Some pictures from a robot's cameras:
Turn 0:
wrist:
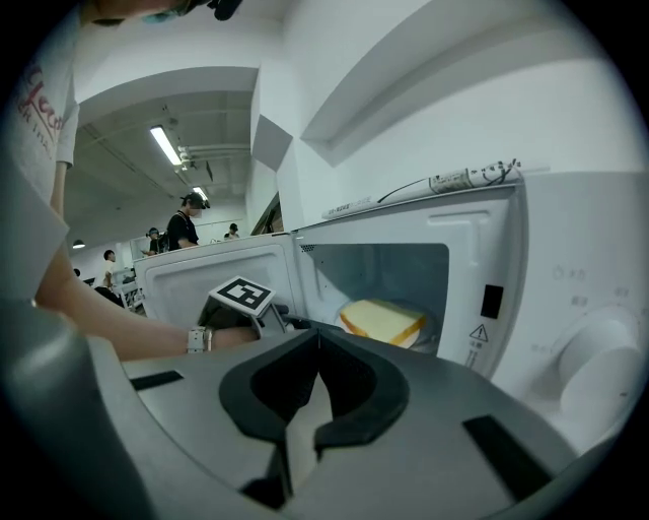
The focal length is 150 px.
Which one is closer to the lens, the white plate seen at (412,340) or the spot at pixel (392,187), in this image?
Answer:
The white plate seen at (412,340)
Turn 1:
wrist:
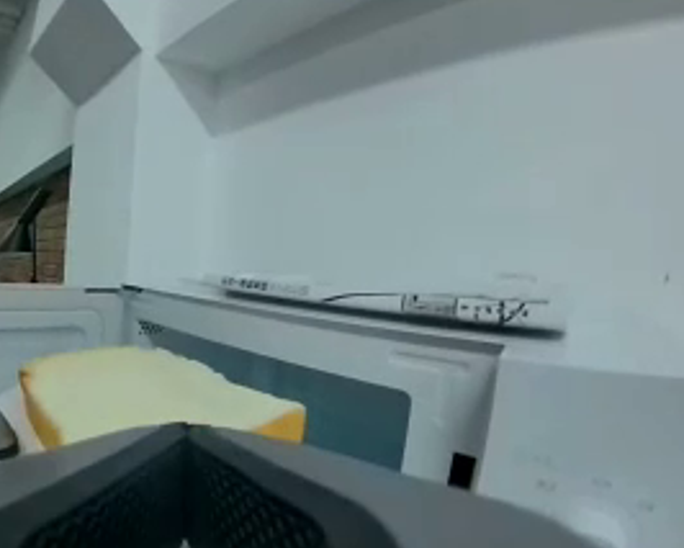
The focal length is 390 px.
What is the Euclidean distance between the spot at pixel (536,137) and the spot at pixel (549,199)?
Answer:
7.9 centimeters
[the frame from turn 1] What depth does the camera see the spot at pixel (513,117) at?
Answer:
50.5 centimeters
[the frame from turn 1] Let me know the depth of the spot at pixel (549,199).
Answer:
48.8 centimeters
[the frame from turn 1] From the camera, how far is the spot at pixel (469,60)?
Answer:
52.9 centimeters
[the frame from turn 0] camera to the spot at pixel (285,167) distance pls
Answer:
79.3 centimeters
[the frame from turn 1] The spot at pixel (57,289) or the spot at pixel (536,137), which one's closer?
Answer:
The spot at pixel (57,289)
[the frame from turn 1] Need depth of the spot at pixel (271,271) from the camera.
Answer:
72.2 centimeters
